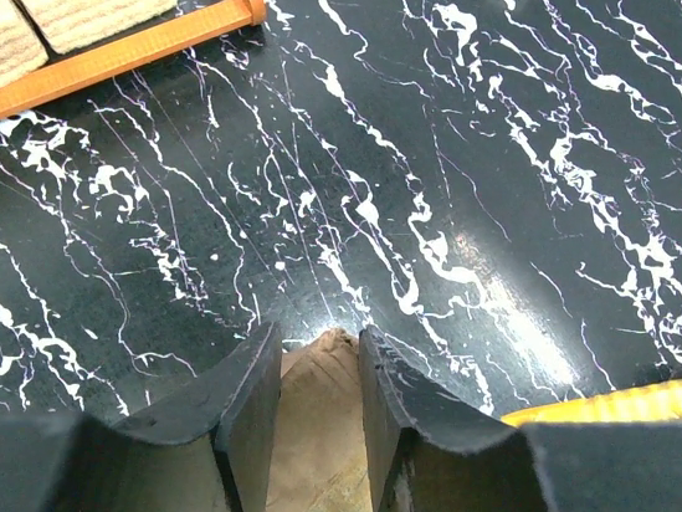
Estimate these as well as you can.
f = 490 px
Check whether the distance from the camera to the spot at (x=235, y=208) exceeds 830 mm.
No.

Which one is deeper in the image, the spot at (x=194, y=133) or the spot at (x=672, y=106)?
The spot at (x=672, y=106).

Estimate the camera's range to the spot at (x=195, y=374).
340 mm.

